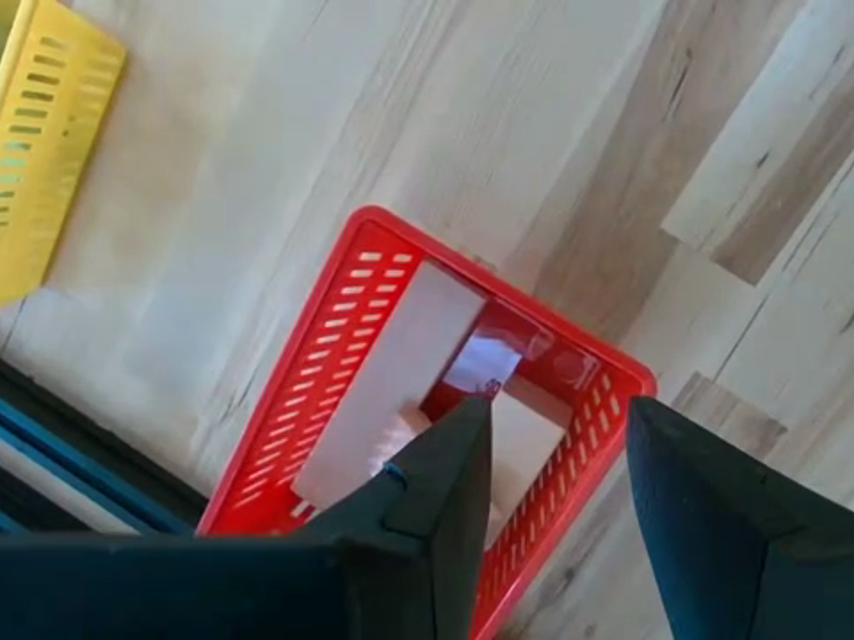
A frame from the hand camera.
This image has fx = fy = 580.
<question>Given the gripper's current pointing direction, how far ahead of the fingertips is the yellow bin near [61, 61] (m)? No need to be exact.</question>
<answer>Approx. 0.14 metres.</answer>
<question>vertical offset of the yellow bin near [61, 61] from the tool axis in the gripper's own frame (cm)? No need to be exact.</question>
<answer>Up by 8 centimetres.</answer>
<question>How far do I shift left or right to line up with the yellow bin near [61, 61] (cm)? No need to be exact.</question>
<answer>Left by 19 centimetres.</answer>
